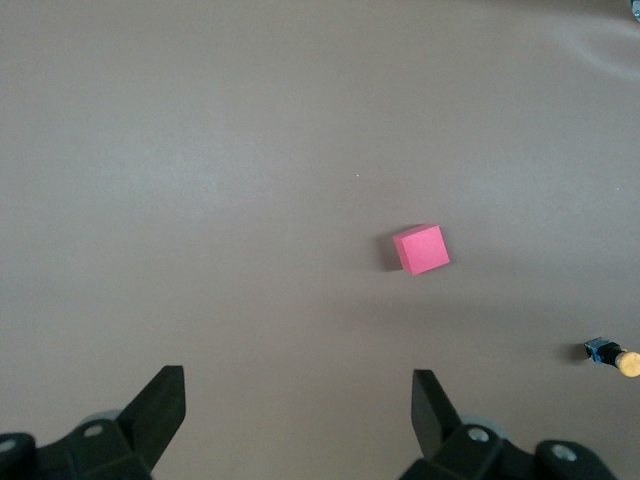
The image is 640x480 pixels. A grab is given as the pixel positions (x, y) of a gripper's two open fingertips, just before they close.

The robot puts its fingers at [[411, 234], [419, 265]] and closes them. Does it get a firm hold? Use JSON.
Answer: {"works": false, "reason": "too_narrow"}

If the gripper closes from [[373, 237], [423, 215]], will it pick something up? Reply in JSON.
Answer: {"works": false, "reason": "slips"}

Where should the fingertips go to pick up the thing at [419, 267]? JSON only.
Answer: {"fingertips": [[393, 257], [445, 240]]}

